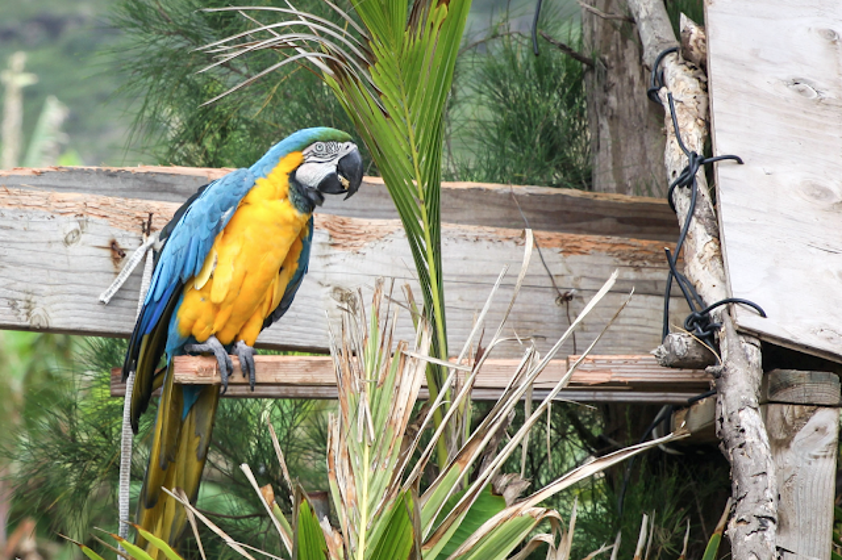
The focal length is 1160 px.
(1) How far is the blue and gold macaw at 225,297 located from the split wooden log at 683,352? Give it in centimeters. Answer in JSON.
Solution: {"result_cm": 80.4}
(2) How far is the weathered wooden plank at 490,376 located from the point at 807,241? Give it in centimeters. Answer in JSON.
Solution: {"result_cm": 52.5}
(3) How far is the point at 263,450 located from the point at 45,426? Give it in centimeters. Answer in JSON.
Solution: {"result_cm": 48.1}
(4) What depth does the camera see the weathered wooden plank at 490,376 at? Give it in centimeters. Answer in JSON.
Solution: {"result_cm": 178.4}
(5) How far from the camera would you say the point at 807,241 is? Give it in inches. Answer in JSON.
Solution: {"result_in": 69.5}
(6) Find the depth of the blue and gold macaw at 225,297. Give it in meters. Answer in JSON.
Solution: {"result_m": 2.022}
